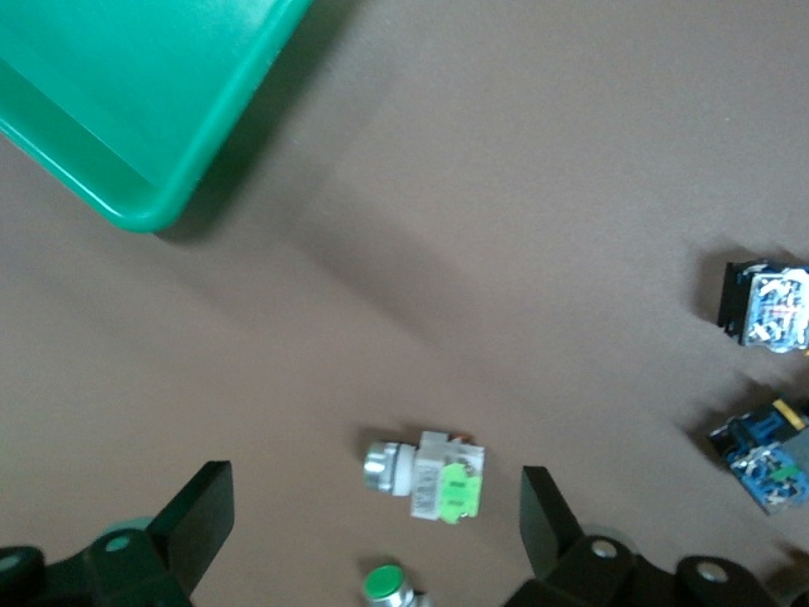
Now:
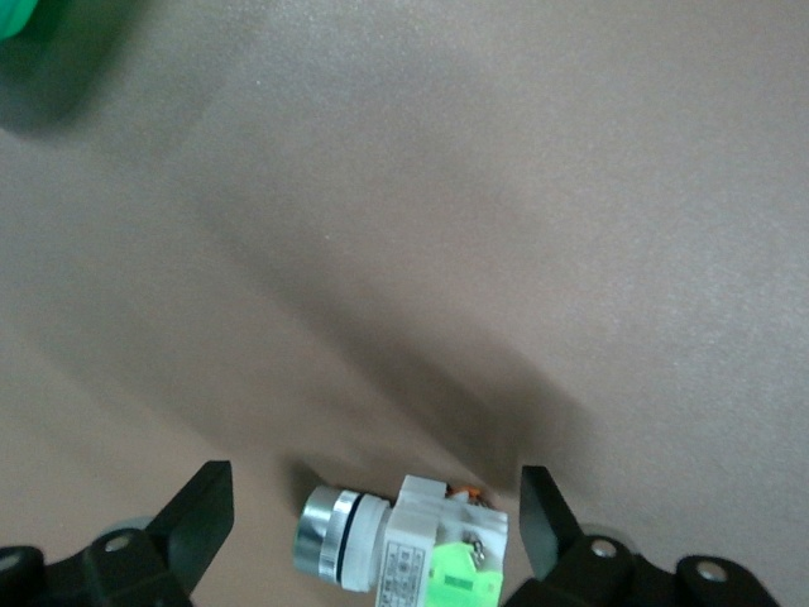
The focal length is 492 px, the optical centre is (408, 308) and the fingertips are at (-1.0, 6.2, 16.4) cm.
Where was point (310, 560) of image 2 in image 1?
[373, 482]
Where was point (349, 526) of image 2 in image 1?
[395, 461]
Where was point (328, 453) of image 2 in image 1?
[376, 422]
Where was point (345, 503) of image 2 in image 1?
[391, 449]
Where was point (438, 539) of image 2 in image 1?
[445, 462]
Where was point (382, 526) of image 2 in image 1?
[413, 460]
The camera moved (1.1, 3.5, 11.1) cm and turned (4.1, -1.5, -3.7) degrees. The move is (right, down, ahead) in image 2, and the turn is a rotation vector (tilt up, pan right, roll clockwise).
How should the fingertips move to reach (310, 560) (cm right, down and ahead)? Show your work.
Same point in image 1: (373, 482)
Lens distortion: small
Without the rotation = (373, 482) rotated by (-4.1, 1.5, 3.7) degrees = (373, 520)
Disparity in x = 373 - 310 = 63 px
Pixels from centre = 373 - 408 = -35 px
Depth = (focal length * move right - pixels from centre * move ahead) / disparity = (492 * 1.1 - (-35) * 11.1) / 63 = (541.2 - (-388.5)) / 63 = 929.7 / 63 = 14.8 cm
Right of the camera = (x - centre x) * depth / focal length = (310 - 408) * 14.8 / 492 = -2.9 cm
Down from the camera = (y - centre y) * depth / focal length = (560 - 308) * 14.8 / 492 = 7.6 cm
Offset = (right, down, depth) - fingertips = (-2.9, 7.6, 14.8) - (-1.0, 6.2, 16.4) = (-1.9, 1.4, -1.6) cm
If I closed now, would that point be between the fingertips? maybe
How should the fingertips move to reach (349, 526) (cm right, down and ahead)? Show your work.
Same point in image 1: (395, 461)
Lens distortion: small
Without the rotation = (395, 461) rotated by (-4.1, 1.5, 3.7) degrees = (396, 500)
Disparity in x = 396 - 349 = 47 px
Pixels from centre = 396 - 408 = -12 px
Depth = (focal length * move right - pixels from centre * move ahead) / disparity = (492 * 1.1 - (-12) * 11.1) / 47 = (541.2 - (-133.2)) / 47 = 674.4 / 47 = 14.3 cm
Right of the camera = (x - centre x) * depth / focal length = (349 - 408) * 14.3 / 492 = -1.7 cm
Down from the camera = (y - centre y) * depth / focal length = (526 - 308) * 14.3 / 492 = 6.3 cm
Offset = (right, down, depth) - fingertips = (-1.7, 6.3, 14.3) - (-1.0, 6.2, 16.4) = (-0.7, 0.1, -2.1) cm
If I closed now, would that point be between the fingertips? yes
